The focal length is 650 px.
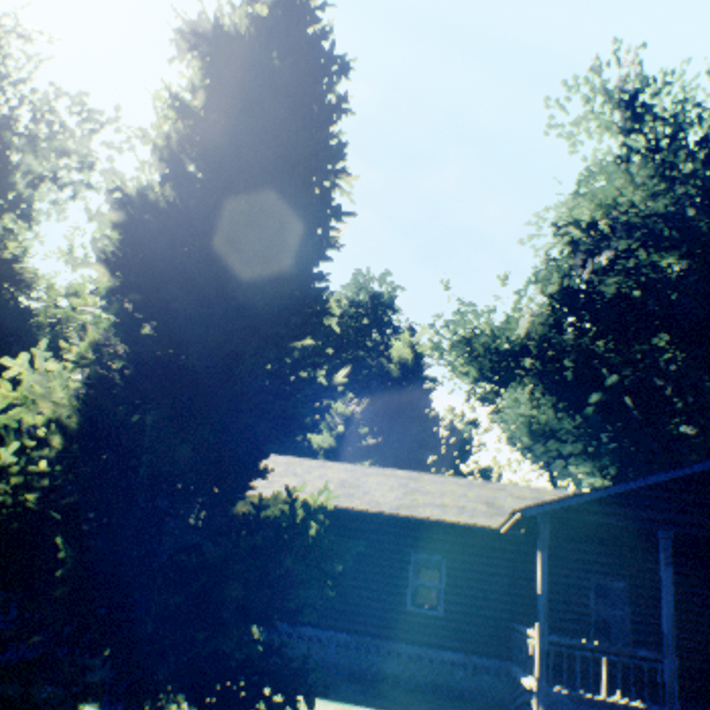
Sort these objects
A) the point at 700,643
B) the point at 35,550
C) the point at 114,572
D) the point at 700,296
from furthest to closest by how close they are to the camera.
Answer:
the point at 700,296 > the point at 700,643 > the point at 35,550 > the point at 114,572

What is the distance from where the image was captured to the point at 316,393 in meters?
10.4

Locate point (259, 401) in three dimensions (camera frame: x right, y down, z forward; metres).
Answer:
(-1.28, 0.59, 8.51)

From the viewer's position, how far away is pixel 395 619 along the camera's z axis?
1921 cm

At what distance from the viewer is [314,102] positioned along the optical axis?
11435 mm

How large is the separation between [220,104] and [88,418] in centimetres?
604

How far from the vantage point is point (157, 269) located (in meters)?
9.28

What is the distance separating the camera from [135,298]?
10.2 meters

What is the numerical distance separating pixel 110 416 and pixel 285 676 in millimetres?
4209

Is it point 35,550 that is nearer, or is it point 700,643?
point 35,550

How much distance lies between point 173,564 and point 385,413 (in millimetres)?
53637

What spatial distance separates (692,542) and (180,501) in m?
12.4

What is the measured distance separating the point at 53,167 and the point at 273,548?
27.3 m

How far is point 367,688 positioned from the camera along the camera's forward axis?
56.9 feet

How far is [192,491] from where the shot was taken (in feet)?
31.5

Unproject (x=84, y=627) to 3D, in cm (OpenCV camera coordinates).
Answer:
(-306, 304, 730)

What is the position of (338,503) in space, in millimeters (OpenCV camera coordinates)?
(-553, 4313, 19369)

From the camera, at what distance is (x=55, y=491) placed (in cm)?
839

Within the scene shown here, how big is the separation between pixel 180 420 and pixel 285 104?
6242mm

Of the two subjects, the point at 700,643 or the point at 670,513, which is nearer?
the point at 670,513

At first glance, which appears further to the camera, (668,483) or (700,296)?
(700,296)

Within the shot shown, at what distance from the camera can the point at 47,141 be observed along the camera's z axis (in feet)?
97.4

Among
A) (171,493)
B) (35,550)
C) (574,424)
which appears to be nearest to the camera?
(35,550)
